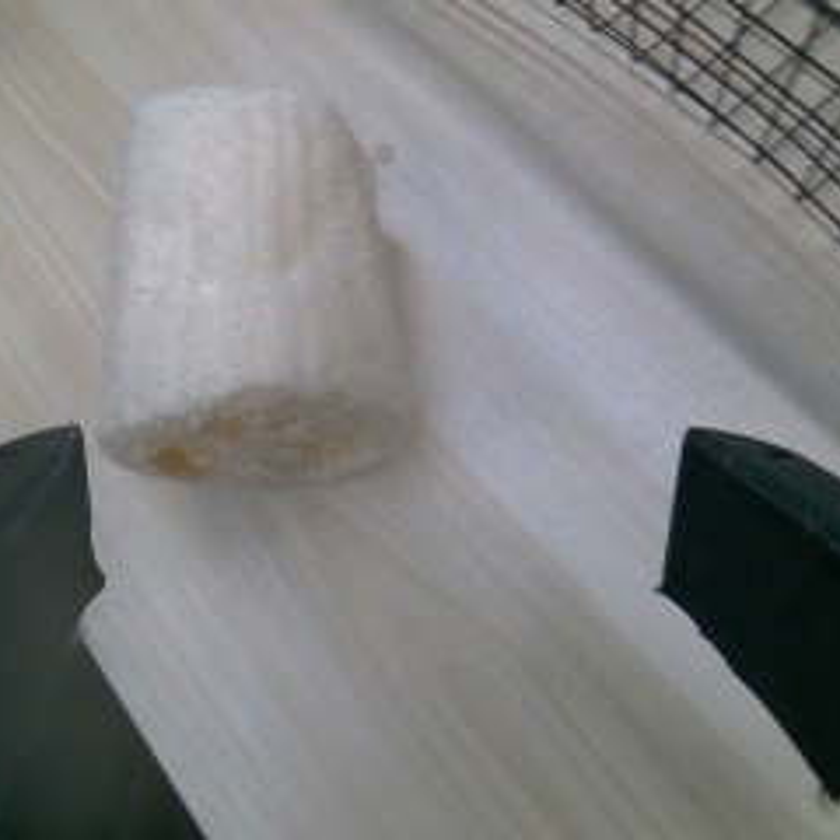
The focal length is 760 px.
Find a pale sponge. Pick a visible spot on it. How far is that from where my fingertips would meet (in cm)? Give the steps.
Where the fingertips would meet: at (370, 463), depth ~ 11.2 cm
Pale sponge: at (253, 341), depth ~ 14.0 cm
Forward = object depth - fingertip depth = 14.0 - 11.2 = 2.8 cm
Right of the fingertips ~ -1.9 cm
Down from the fingertips ~ -2.1 cm
Total distance = sqrt(forward**2 + right**2 + down**2) = sqrt(2.8**2 + (-1.9)**2 + (-2.1)**2) = 4.0 cm
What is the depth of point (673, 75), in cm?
18.8
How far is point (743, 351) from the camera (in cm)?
17.0
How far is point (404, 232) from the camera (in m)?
0.202
